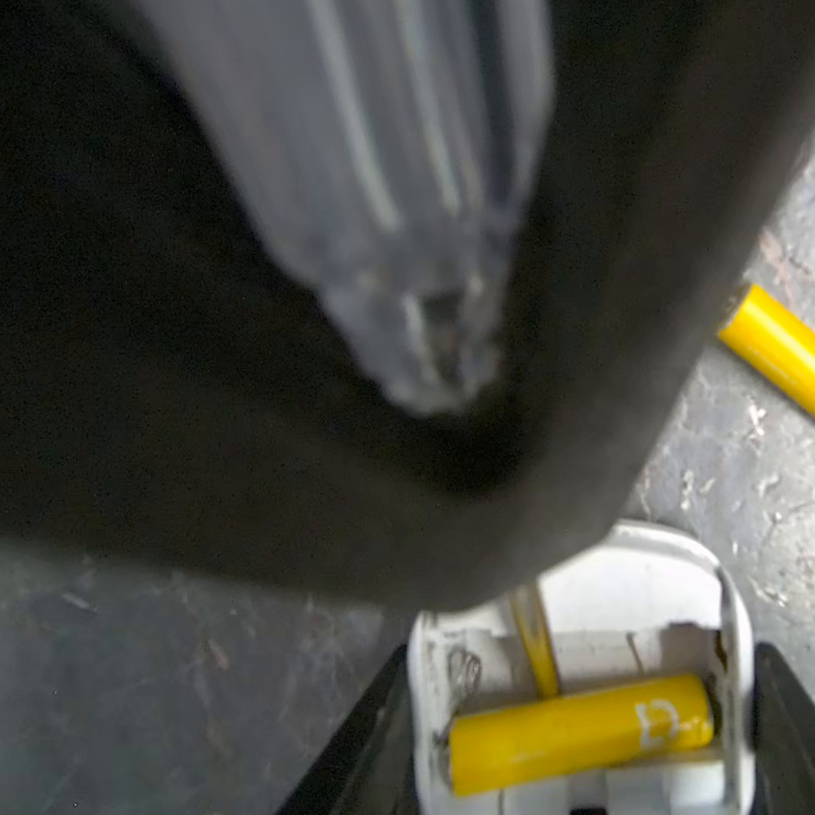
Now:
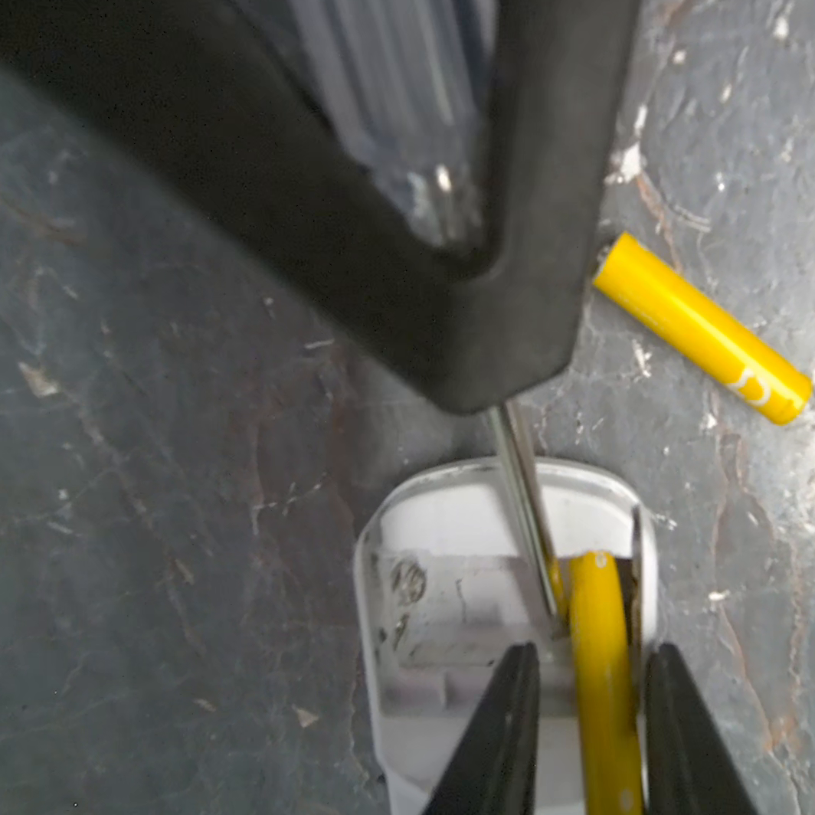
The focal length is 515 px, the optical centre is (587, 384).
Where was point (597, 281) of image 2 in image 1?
[723, 332]
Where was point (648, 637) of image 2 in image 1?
moved
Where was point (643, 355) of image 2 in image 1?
[757, 411]
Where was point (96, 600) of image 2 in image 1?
[105, 689]
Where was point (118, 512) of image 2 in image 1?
[148, 582]
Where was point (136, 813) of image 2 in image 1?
out of view
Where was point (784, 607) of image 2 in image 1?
out of view
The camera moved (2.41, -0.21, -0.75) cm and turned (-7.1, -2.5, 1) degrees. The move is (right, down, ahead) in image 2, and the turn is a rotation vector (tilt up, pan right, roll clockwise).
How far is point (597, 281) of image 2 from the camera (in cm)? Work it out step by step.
Match in image 1: (723, 332)
Lens distortion: small
Corrected for the turn = (723, 332) rotated by (7.1, 2.5, -1) degrees = (749, 263)
Disparity in x = 749 - 597 = 152 px
Pixels from centre = 749 - 587 = 162 px
Depth = (focal length · move right - pixels from centre · move ahead) / disparity = (515 · 2.41 - 162 · (-0.75)) / 152 = (1241.15 - (-121.5)) / 152 = 1362.65 / 152 = 9.0 cm
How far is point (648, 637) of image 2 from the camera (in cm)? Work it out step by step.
Match in image 1: it moved, so can't triangulate
Estimated depth ≈ 9.1 cm
